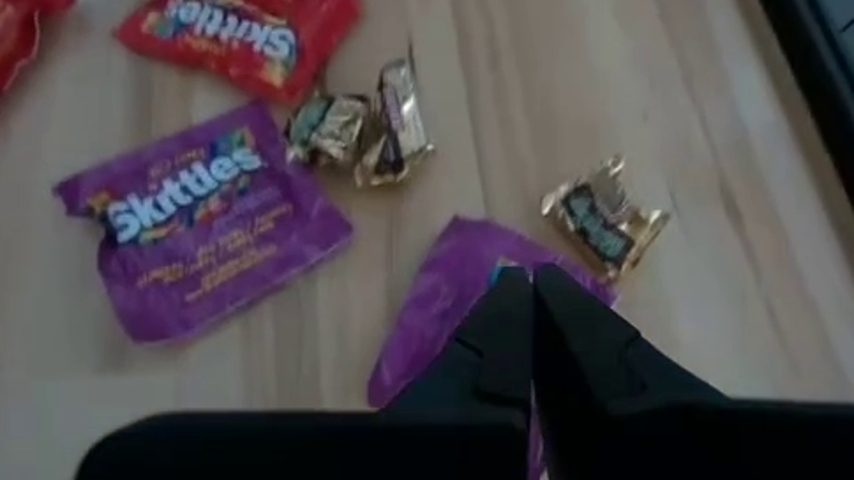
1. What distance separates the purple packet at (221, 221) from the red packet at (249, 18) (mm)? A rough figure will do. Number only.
91
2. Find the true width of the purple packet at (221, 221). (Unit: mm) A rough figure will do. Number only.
75
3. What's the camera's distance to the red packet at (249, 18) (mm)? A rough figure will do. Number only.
241
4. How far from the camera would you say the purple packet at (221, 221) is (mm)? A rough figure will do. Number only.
206
